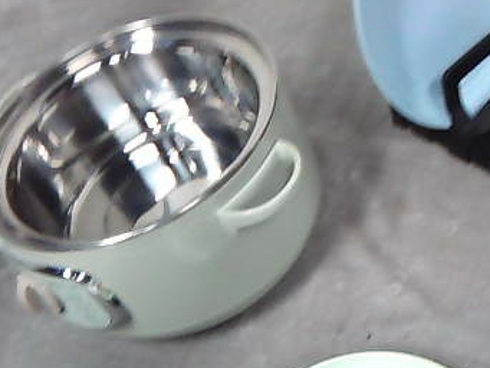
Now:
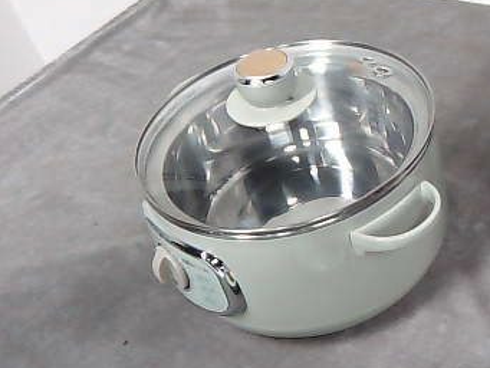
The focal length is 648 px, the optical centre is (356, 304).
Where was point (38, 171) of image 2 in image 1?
out of view
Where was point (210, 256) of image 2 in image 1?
[75, 273]
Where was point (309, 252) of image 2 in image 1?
[176, 244]
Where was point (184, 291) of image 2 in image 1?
[61, 315]
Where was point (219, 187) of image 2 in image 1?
[75, 198]
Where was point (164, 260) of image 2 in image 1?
[28, 289]
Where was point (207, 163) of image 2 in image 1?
[56, 175]
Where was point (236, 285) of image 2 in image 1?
[113, 297]
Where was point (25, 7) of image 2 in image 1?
out of view
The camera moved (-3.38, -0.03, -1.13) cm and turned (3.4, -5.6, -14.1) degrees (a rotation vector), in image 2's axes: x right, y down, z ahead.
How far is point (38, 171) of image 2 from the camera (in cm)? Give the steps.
In image 1: out of view, so can't triangulate
Depth ≈ 76.7 cm
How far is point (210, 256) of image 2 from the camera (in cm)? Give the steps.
In image 1: (75, 273)
Lens distortion: small
Corrected for the turn = (75, 273) rotated by (-3.4, 5.6, 14.1) degrees = (158, 254)
Parallax in x = 158 - 210 = -52 px
Pixels from centre = 158 - 356 = -198 px
Depth = (focal length * move right - pixels from centre * move ahead) / parallax = (648 * (-3.38) - (-198) * (-1.13)) / (-52) = (-2190.24 - 223.74) / (-52) = -2413.98 / (-52) = 46.4 cm
